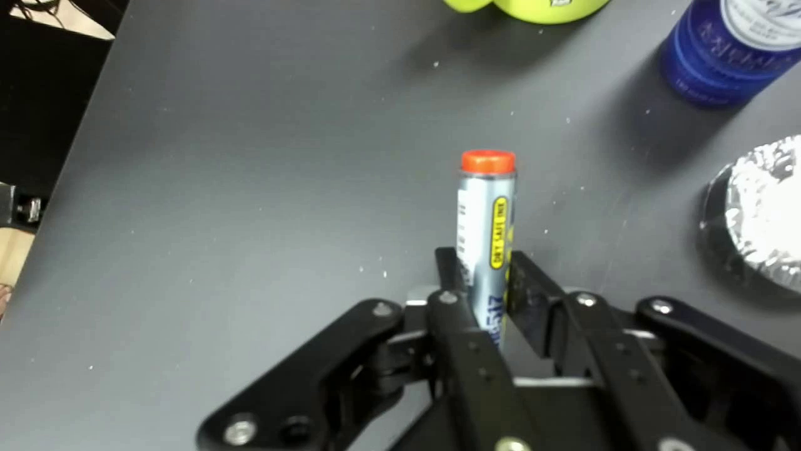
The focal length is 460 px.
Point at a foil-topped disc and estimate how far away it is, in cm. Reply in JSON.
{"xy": [766, 207], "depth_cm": 20.1}
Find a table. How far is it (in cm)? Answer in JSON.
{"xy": [282, 219], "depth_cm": 25.3}
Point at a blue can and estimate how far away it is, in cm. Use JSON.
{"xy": [720, 56], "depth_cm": 19.9}
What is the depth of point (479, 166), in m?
0.144
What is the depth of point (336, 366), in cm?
9.8
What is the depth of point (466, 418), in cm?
7.7
